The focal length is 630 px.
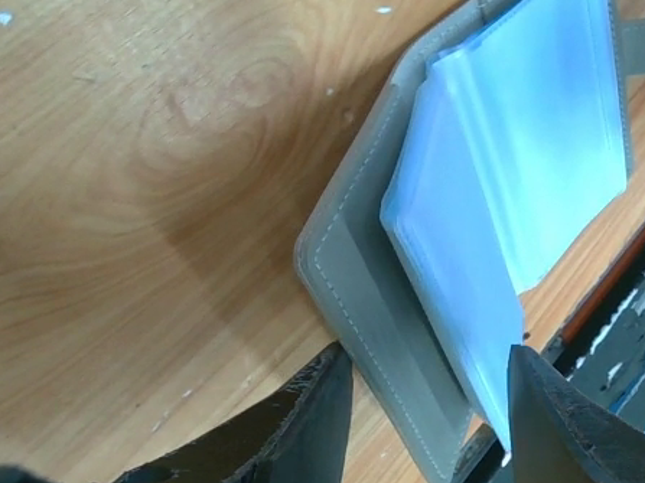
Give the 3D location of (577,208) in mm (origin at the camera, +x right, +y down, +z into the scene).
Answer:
(93, -13, 217)

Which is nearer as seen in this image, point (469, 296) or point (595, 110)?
point (469, 296)

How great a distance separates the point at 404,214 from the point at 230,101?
45mm

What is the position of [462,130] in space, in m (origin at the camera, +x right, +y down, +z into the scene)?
(0.039, -0.031, 0.173)

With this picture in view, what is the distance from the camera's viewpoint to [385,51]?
0.532 ft

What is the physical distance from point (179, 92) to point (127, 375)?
0.064 meters

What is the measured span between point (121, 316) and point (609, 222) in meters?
0.202

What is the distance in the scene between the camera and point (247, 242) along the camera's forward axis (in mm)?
157

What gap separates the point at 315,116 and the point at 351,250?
0.036 meters

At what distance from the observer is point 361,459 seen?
8.11 inches

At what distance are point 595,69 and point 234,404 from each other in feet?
0.507

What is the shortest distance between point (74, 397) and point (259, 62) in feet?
0.273

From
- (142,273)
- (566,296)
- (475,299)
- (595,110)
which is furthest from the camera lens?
(566,296)

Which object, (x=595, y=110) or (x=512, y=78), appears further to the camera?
(x=595, y=110)

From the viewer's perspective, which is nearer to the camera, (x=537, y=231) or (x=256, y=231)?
(x=256, y=231)

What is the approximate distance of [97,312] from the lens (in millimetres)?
141

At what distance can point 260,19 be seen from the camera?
5.58 inches

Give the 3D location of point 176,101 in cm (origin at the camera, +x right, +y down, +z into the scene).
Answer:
(-2.9, -2.8, 13.7)

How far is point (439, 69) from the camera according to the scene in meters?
0.164

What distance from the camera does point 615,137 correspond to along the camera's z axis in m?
0.218

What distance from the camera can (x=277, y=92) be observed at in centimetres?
14.9

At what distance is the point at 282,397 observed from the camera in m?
0.108

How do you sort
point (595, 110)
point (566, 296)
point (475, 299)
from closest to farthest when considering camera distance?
point (475, 299)
point (595, 110)
point (566, 296)
